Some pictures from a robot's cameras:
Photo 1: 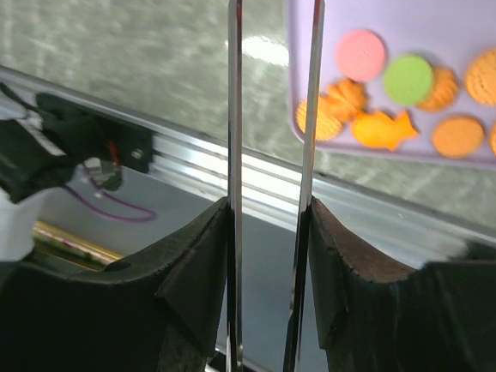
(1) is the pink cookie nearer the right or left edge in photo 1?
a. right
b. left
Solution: a
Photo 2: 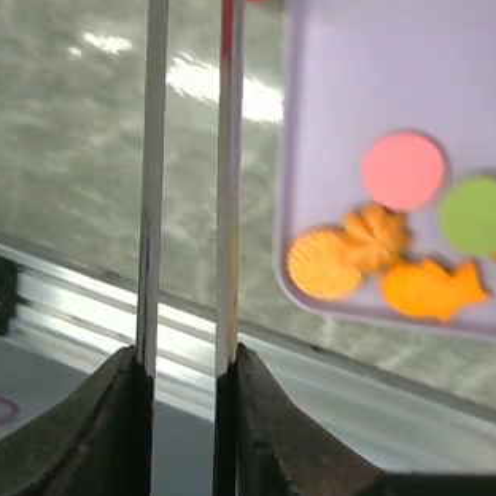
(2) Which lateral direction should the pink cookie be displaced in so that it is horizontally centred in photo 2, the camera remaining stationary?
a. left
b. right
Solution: a
